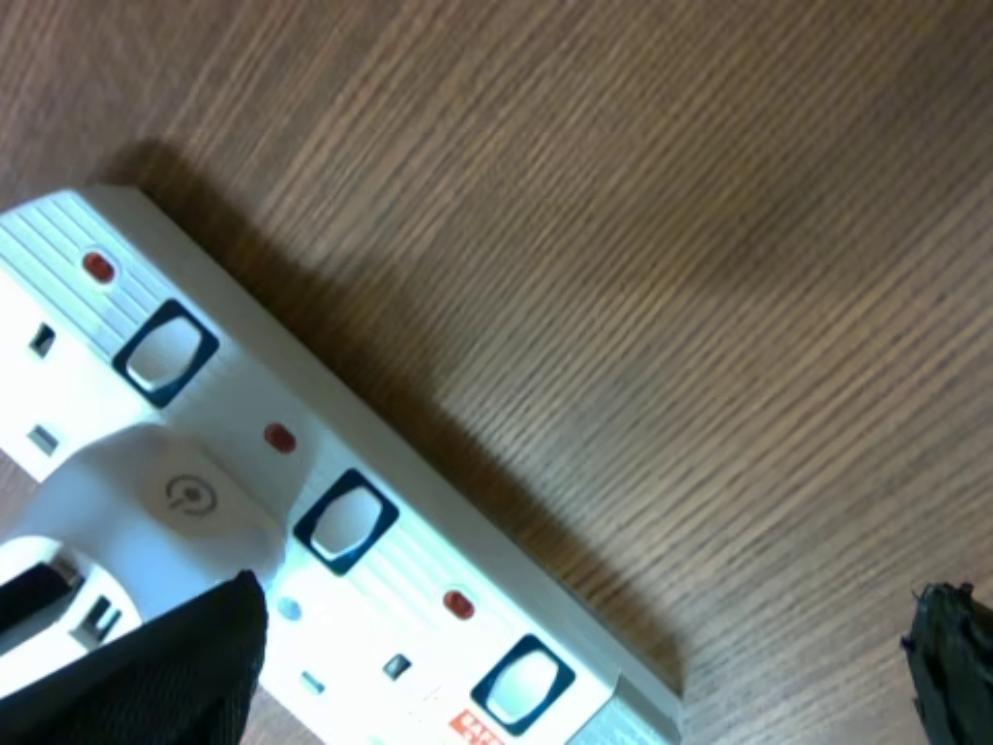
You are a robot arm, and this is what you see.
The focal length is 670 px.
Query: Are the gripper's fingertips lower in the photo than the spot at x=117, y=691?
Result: No
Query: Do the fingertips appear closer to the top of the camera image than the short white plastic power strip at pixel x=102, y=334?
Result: No
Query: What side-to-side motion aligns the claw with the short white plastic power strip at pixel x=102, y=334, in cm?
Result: Left by 10.9 cm
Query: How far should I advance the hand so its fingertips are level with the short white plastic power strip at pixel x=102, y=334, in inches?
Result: Approx. 2.6 in
